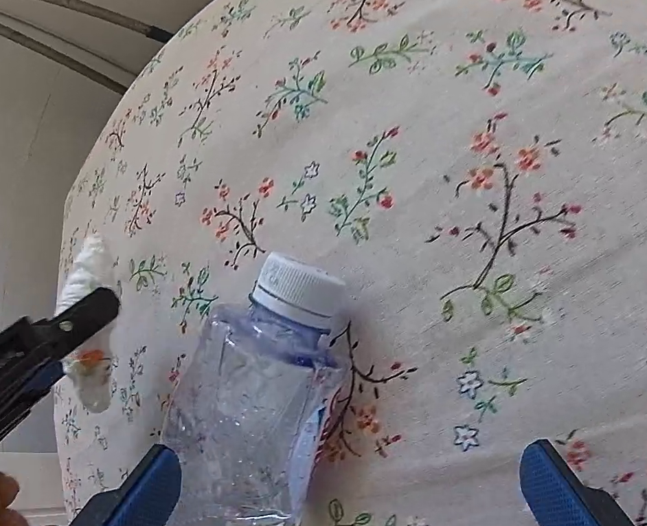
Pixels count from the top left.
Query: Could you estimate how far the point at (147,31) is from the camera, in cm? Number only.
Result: 62.3
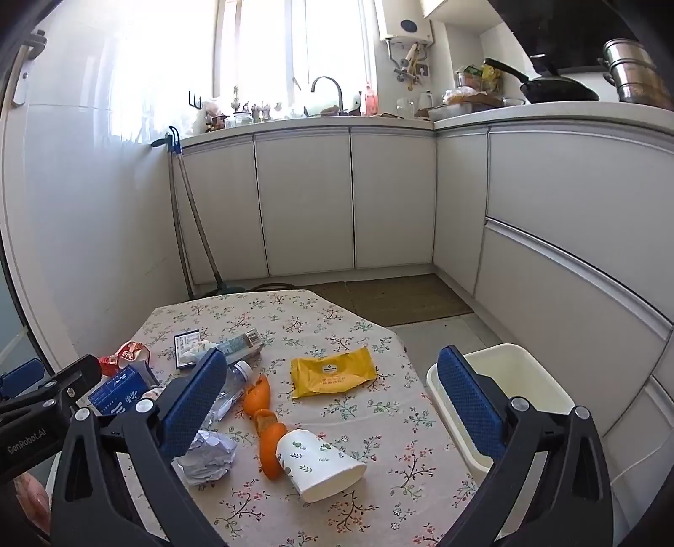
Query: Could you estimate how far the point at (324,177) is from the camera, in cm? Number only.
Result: 105.1
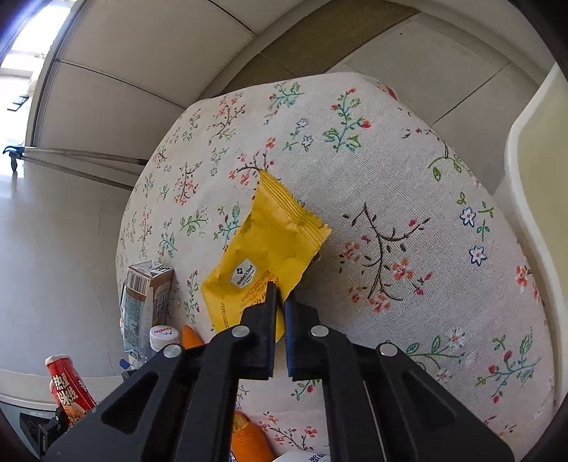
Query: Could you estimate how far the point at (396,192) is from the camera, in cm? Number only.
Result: 10.1
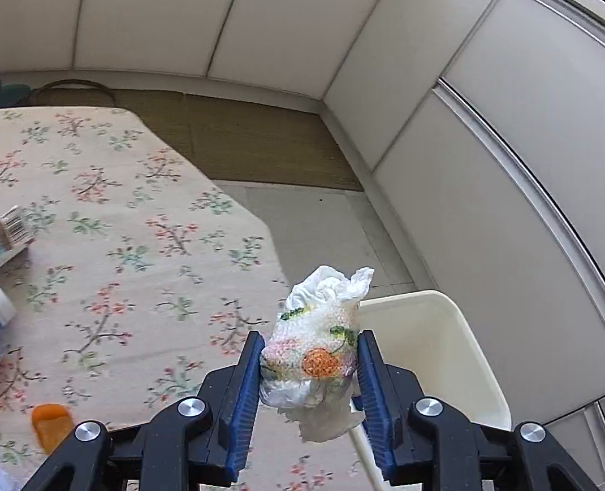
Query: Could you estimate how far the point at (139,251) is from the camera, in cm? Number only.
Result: 30.8
